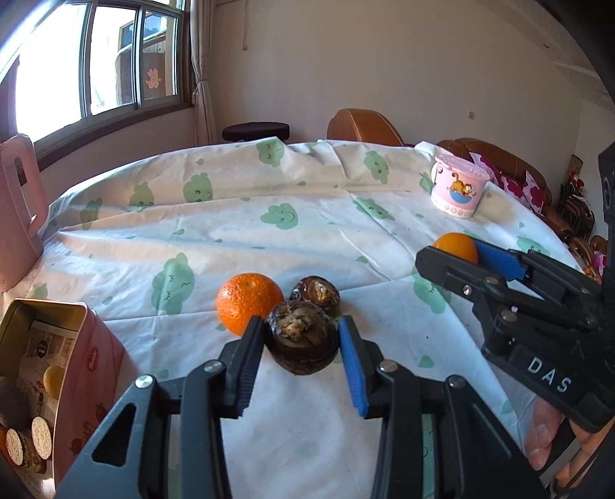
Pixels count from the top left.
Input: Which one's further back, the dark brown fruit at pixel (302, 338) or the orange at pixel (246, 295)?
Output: The orange
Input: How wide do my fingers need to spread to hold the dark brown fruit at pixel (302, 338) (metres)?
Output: Roughly 0.034m
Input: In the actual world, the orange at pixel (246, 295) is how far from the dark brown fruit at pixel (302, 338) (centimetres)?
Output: Roughly 5.3cm
